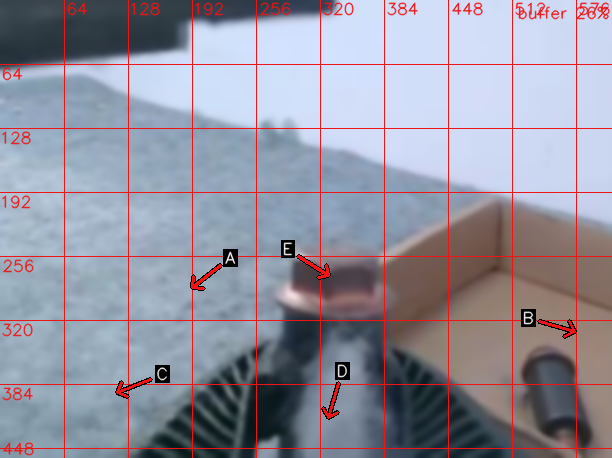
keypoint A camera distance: 317mm.
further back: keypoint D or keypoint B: Keypoint B.
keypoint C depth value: 248mm.
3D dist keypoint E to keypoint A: 216mm.
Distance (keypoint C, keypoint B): 197mm.
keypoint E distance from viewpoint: 110mm.
